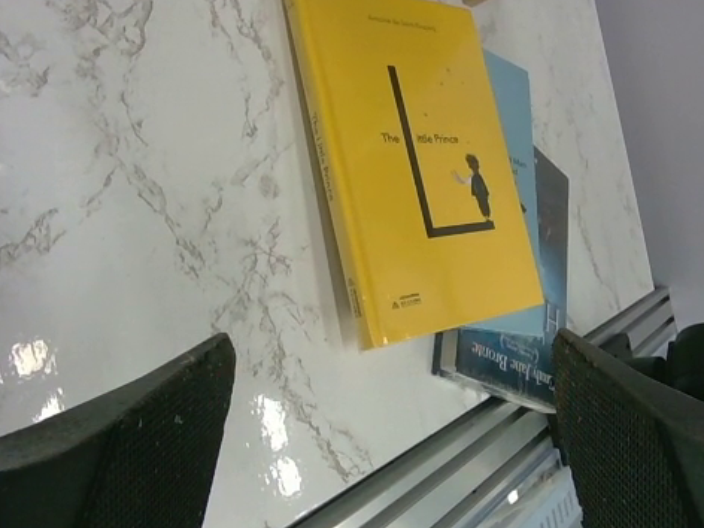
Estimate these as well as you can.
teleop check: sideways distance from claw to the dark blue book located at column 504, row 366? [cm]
8.0 centimeters to the right, more or less.
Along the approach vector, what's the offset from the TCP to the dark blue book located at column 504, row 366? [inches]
That'd be 5.3 inches.
